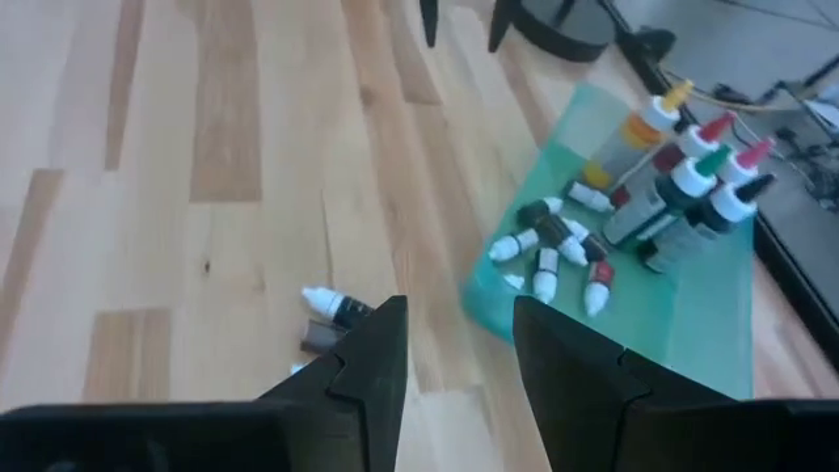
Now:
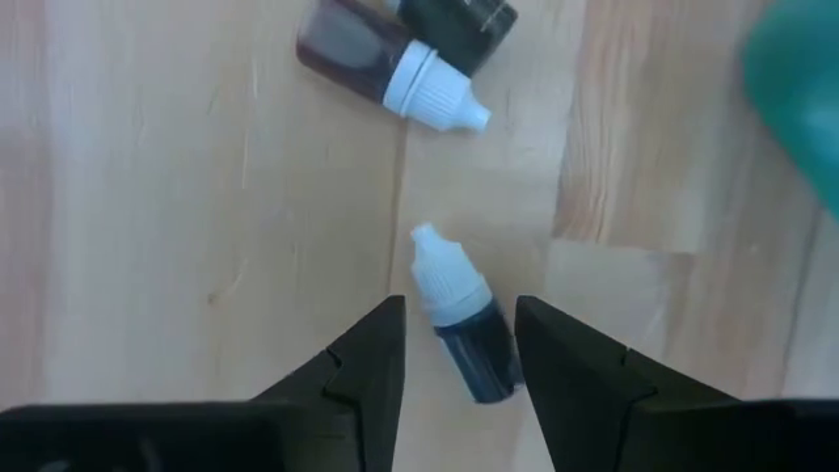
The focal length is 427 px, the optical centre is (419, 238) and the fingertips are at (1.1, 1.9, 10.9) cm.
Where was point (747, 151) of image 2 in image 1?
[483, 337]
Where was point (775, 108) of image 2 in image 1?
[483, 318]
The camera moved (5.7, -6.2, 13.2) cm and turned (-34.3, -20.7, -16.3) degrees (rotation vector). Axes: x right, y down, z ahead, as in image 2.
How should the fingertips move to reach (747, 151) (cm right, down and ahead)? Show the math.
Match in image 1: (483, 337)
Lens distortion: too large to triangulate
Depth by eye ≈ 12.1 cm
Right of the camera = (x - centre x) × depth / focal length = (747 - 419) × 12.1 / 427 = 9.3 cm
Down from the camera = (y - centre y) × depth / focal length = (151 - 238) × 12.1 / 427 = -2.5 cm
From the fingertips = (right, down, depth) - fingertips = (9.3, -2.5, 12.1) - (1.1, 1.9, 10.9) = (8.2, -4.4, 1.2) cm
Is that point where the fingertips would close? no
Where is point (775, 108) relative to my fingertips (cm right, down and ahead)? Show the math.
Match in image 1: (483, 318)
Lens distortion: small
Corrected for the turn = (483, 318) rotated by (34.3, 20.7, 16.3) degrees = (680, 90)
Shift in x = 680 - 775 = -95 px
Pixels from centre = 680 - 419 = 261 px
Depth = (focal length × move right - pixels from centre × move ahead) / shift = (427 × 5.7 - 261 × 13.2) / (-95) = (2433.9 - 3445.2) / (-95) = -1011.3 / (-95) = 10.6 cm
Right of the camera = (x - centre x) × depth / focal length = (775 - 419) × 10.6 / 427 = 8.8 cm
Down from the camera = (y - centre y) × depth / focal length = (108 - 238) × 10.6 / 427 = -3.2 cm
From the fingertips = (right, down, depth) - fingertips = (8.8, -3.2, 10.6) - (1.1, 1.9, 10.9) = (7.7, -5.1, -0.3) cm
Is that point where the fingertips would close? no
